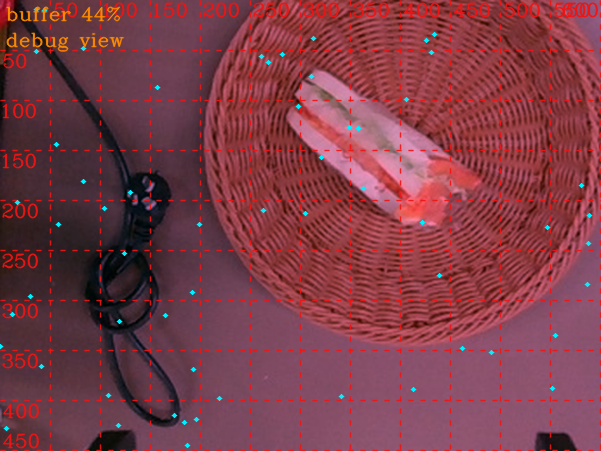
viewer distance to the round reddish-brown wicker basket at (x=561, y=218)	48.8 centimeters
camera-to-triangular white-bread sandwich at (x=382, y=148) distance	43.5 centimeters
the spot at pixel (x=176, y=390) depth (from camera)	62.1 centimeters
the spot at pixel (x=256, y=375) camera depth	60.5 centimeters
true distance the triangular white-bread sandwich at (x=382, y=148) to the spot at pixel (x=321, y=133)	6.4 centimeters
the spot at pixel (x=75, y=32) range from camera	55.8 centimeters
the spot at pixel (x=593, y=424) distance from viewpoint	56.4 centimeters
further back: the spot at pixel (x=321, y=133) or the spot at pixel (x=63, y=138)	the spot at pixel (x=63, y=138)
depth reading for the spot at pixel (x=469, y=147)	51.1 centimeters
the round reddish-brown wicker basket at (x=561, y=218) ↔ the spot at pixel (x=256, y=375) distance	29.5 centimeters
